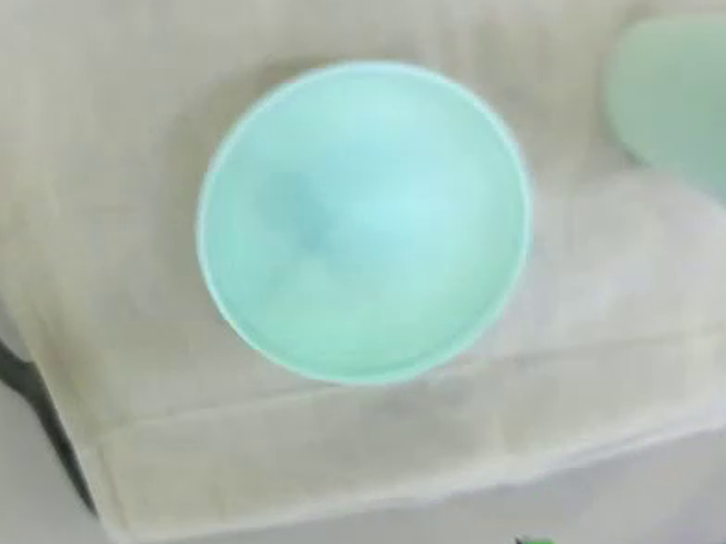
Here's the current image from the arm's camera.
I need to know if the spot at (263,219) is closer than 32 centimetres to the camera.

yes

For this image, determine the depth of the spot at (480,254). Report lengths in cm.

approx. 26.6 centimetres

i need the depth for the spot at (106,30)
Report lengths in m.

approx. 0.227 metres

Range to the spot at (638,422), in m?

approx. 0.358 metres

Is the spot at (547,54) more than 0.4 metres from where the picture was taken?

no

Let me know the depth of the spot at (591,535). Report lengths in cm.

approx. 40.7 centimetres

